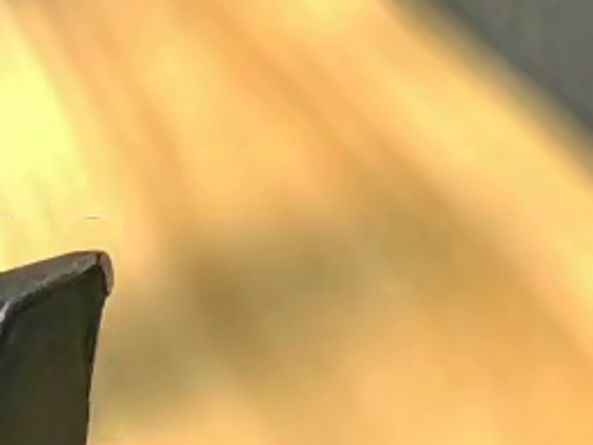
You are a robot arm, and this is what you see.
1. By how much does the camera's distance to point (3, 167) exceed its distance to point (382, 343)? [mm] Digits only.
76
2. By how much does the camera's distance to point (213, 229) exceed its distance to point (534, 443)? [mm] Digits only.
69
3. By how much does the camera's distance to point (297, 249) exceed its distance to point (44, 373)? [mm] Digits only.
266
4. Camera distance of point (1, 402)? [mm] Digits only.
73
